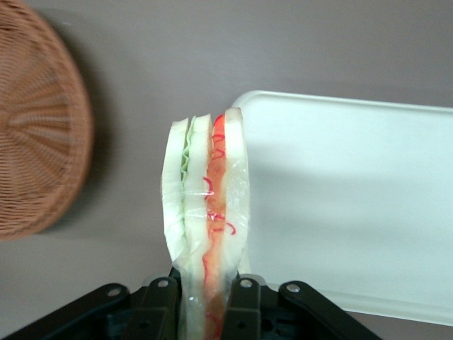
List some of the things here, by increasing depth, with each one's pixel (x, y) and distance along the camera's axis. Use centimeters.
1. white plastic tray: [352, 200]; 33.7 cm
2. brown wicker basket: [47, 130]; 34.4 cm

